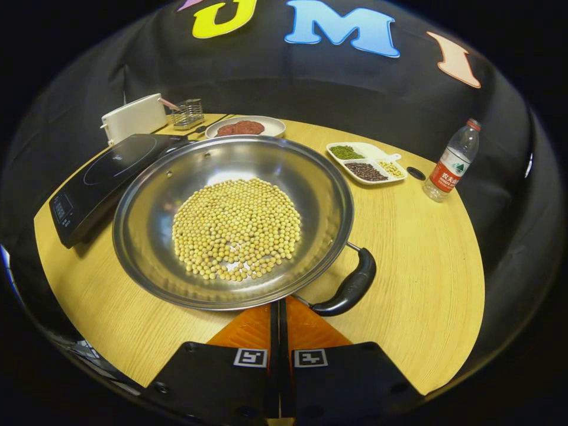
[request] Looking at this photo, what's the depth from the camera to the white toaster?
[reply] Relative to the camera, the white toaster sits at a depth of 0.39 m.
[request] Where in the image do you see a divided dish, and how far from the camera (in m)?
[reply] (366, 165), 0.36 m
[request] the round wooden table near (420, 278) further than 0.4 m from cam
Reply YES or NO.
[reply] NO.
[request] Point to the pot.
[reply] (234, 222)
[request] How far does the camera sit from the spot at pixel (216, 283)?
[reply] The spot at pixel (216, 283) appears at a camera distance of 0.17 m.
